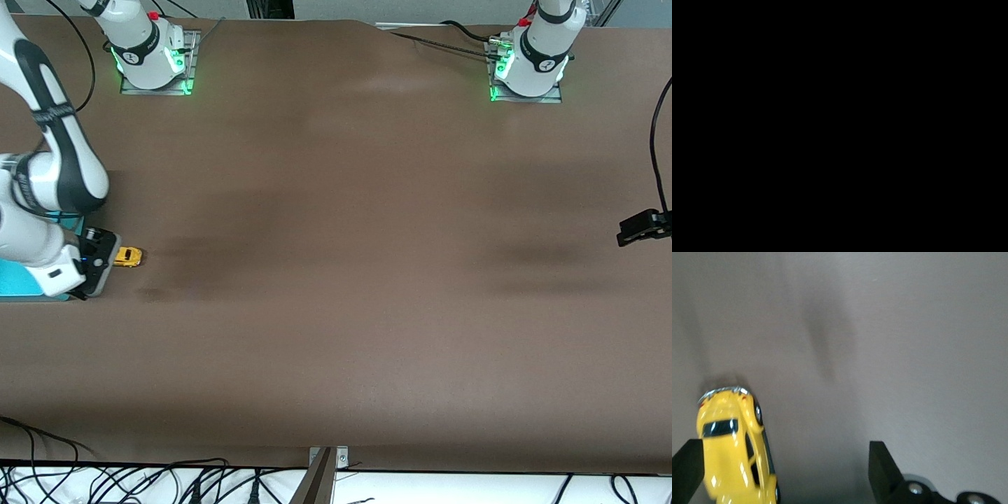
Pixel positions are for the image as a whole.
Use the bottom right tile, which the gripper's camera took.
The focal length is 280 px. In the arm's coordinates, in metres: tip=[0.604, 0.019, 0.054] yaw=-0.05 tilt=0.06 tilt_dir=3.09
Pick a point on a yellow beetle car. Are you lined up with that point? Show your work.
Yellow beetle car: at (734, 456)
Spot straight below the gripper: (797, 412)
Error right in the picture ≈ -0.040 m
Error up in the picture ≈ -0.018 m
Picture right, in the arm's axes = (cos(yaw), sin(yaw)) = (cos(-0.05), sin(-0.05)) = (0.999, -0.050)
Picture up, in the arm's axes = (-sin(yaw), cos(yaw)) = (0.050, 0.999)
Move = error right * picture right + error up * picture up = -0.040 * (0.999, -0.050) + (-0.018) * (0.050, 0.999) = (-0.041, -0.016) m
New position = tip + move = (0.604, 0.019) + (-0.041, -0.016) = (0.563, 0.003) m
Length of the move = sqrt((-0.041)^2 + (-0.016)^2) = 0.044 m
Lined up (within 0.02 m)? 0.044 >= 0.02, so no
